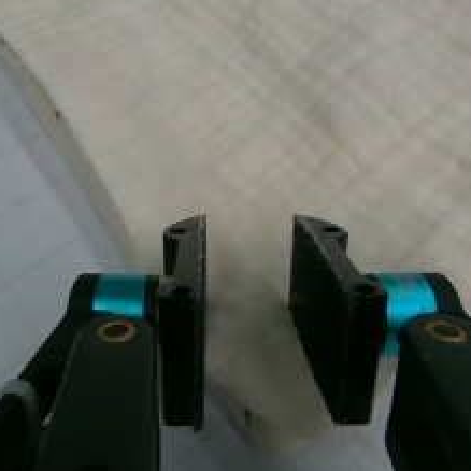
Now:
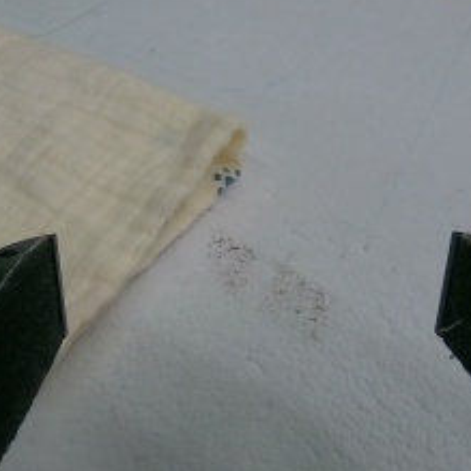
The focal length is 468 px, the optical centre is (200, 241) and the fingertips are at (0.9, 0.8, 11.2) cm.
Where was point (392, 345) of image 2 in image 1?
out of view
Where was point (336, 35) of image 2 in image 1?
out of view
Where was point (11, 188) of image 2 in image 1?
[303, 114]
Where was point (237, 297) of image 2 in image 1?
out of view
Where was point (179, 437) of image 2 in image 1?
out of view
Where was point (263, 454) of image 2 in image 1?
out of view
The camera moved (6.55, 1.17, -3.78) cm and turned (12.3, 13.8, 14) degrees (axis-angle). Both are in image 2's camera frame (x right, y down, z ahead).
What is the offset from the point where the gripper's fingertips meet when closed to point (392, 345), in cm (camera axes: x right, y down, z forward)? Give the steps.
Same point in image 1: out of view, so can't triangulate
Depth by eye ~ 15.0 cm
Right of the camera = (x - centre x) * depth / focal length = (392 - 200) * 15.0 / 468 = 6.2 cm
Down from the camera = (y - centre y) * depth / focal length = (345 - 241) * 15.0 / 468 = 3.3 cm
Offset = (right, down, depth) - fingertips = (6.2, 3.3, 15.0) - (0.9, 0.8, 11.2) = (5.3, 2.5, 3.8) cm
Between the fingers? no
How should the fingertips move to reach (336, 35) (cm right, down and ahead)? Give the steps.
Same point in image 1: out of view, so can't triangulate
Depth by eye ~ 27.4 cm
Right of the camera = (x - centre x) * depth / focal length = (336 - 200) * 27.4 / 468 = 8.0 cm
Down from the camera = (y - centre y) * depth / focal length = (35 - 241) * 27.4 / 468 = -12.1 cm
Offset = (right, down, depth) - fingertips = (8.0, -12.1, 27.4) - (0.9, 0.8, 11.2) = (7.1, -12.9, 16.2) cm
Between the fingers? no
